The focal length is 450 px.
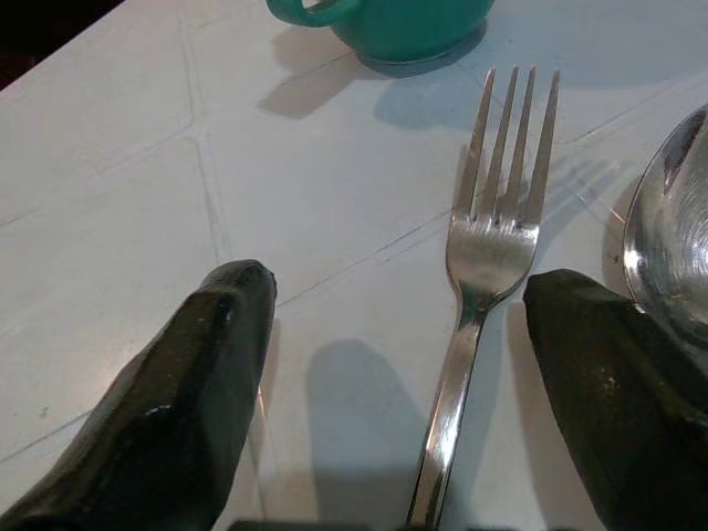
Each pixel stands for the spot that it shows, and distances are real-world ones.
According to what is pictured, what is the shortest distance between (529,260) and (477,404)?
0.132 ft

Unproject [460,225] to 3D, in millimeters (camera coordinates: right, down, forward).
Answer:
(31, -10, 129)

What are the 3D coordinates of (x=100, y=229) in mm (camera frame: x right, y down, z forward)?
(-92, -11, 163)

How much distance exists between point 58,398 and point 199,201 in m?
0.075

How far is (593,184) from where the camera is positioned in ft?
0.430

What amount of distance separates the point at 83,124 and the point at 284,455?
192mm

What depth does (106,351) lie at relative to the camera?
13.0 centimetres

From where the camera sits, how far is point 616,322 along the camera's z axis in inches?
2.82

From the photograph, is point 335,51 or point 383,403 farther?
point 335,51

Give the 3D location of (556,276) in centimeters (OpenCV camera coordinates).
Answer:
(4.3, 0.3, 9.5)

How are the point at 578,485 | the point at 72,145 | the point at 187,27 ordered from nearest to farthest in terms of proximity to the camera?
the point at 578,485 < the point at 72,145 < the point at 187,27

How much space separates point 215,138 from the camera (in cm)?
18.4

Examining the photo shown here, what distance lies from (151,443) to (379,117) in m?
0.144

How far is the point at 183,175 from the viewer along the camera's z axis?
0.174 m

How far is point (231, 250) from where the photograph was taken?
14.4cm

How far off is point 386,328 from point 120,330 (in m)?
0.080

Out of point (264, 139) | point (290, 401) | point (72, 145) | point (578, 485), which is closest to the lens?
point (578, 485)

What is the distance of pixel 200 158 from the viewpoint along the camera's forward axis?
0.178 meters

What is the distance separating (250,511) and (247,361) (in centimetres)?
4.1

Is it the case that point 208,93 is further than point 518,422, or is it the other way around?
point 208,93

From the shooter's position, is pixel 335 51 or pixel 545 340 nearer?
pixel 545 340

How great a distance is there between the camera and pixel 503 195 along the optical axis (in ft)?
0.431

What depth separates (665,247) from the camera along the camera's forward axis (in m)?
0.110
